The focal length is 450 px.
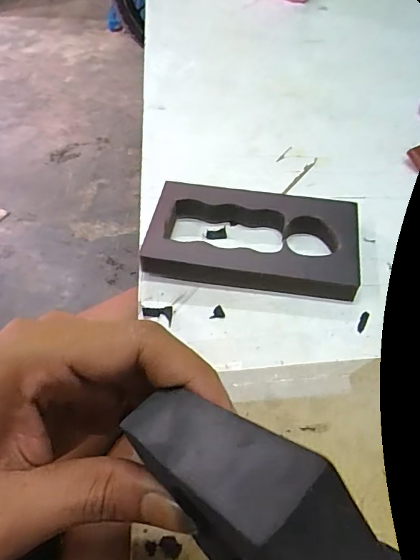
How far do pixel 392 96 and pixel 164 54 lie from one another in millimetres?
254

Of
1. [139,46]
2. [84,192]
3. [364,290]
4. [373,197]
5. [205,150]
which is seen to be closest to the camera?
[364,290]

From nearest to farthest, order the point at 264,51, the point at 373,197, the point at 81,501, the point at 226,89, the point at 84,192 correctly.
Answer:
1. the point at 81,501
2. the point at 373,197
3. the point at 226,89
4. the point at 264,51
5. the point at 84,192

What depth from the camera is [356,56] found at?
0.49 m

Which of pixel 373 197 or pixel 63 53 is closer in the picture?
pixel 373 197

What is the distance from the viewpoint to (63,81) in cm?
167.4

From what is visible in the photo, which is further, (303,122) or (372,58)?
(372,58)

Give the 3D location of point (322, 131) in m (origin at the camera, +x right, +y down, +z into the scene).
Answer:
(0.103, -0.136, 0.408)

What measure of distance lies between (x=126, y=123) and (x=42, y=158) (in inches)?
12.00

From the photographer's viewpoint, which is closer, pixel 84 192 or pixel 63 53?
pixel 84 192

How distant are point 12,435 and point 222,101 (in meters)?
0.39

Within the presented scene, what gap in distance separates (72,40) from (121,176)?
3.122ft

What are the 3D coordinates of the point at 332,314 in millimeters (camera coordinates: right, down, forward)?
(79, 22, 289)

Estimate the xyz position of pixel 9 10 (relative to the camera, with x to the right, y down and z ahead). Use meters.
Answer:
(-0.931, -1.252, 2.074)

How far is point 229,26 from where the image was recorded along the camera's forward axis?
21.81 inches

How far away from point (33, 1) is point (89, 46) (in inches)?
17.36

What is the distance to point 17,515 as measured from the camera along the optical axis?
13.6cm

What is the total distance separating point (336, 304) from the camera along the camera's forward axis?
0.963 feet

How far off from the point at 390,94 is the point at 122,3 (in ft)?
5.23

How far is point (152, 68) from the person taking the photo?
485mm

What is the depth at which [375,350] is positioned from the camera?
0.27 m

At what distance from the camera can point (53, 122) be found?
1602mm

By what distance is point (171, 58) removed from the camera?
1.673ft
